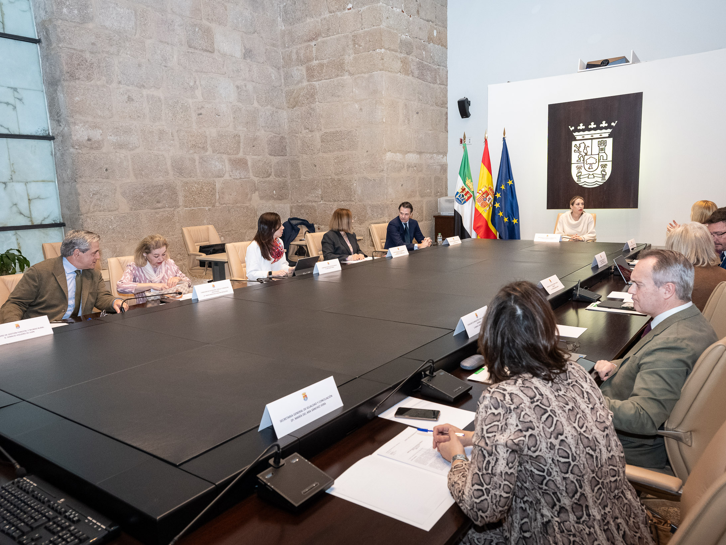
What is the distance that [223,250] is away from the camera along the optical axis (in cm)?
637

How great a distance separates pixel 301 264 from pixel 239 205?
3.41 m

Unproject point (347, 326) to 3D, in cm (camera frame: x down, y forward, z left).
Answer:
(24, 221, 7)

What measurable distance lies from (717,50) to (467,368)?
539 cm

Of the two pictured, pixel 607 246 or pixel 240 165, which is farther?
pixel 240 165

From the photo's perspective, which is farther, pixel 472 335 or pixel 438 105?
pixel 438 105

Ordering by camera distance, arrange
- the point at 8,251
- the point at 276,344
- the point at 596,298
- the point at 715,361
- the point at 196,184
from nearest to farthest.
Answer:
the point at 715,361
the point at 276,344
the point at 596,298
the point at 8,251
the point at 196,184

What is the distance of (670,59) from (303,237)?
4.86 meters

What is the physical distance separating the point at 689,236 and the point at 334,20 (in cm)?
561

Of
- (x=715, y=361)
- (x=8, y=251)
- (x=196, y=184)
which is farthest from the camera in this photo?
(x=196, y=184)

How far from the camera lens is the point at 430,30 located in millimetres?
7131

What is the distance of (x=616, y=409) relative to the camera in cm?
150

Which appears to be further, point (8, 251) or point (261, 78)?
point (261, 78)

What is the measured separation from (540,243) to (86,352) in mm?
4272

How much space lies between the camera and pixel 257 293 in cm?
305

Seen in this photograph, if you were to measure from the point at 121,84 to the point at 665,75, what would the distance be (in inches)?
233

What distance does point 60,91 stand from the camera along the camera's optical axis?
5108 millimetres

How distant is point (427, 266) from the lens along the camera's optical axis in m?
3.80

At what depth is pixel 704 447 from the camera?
1502 millimetres

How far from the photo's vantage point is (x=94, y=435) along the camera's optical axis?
1289mm

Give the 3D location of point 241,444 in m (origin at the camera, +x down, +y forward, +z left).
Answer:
(0.41, 1.22, 0.29)

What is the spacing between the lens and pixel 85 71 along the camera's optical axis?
5.18m

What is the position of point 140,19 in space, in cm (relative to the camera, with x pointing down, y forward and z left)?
(-279, 559, 246)
